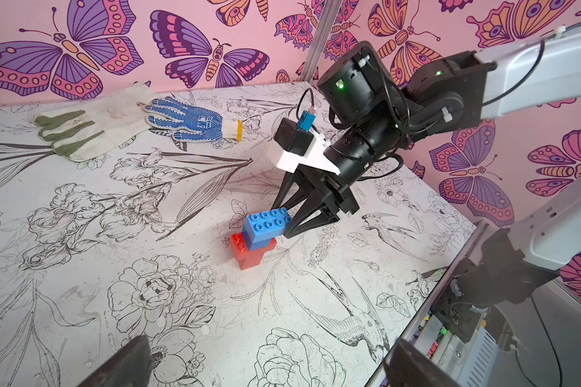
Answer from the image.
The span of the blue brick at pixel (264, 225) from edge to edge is 37 millimetres.
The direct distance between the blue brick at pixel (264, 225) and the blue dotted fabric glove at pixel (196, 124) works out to 359 millimetres.
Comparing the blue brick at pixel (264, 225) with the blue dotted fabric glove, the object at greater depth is the blue dotted fabric glove.
